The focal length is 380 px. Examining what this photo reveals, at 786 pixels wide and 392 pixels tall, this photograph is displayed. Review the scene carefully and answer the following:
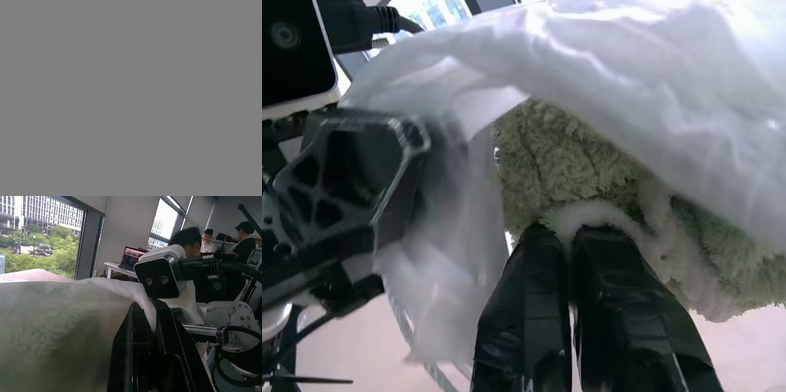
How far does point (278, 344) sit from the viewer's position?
223mm

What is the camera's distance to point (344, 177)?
3.57 inches

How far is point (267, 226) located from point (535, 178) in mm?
98

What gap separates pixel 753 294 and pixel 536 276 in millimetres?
56

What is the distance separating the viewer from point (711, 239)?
0.280 feet

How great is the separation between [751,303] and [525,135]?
0.068 m

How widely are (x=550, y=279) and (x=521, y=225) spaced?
0.083ft

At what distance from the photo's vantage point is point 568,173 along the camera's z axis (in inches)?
3.23

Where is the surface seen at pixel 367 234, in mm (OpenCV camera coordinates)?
(-39, 9, 92)

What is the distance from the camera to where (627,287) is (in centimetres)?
6.4

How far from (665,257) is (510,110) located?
5.0cm

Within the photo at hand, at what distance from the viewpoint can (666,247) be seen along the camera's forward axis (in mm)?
85

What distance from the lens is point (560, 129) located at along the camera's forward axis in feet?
0.268

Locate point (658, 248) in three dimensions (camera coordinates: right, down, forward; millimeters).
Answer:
(30, 12, 84)

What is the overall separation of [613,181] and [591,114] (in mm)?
15

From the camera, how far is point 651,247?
8.4 cm

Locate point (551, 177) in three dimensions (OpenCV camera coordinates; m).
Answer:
(0.006, -0.004, 0.083)

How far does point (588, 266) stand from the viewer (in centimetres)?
7.0

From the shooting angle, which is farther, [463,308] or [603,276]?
[463,308]
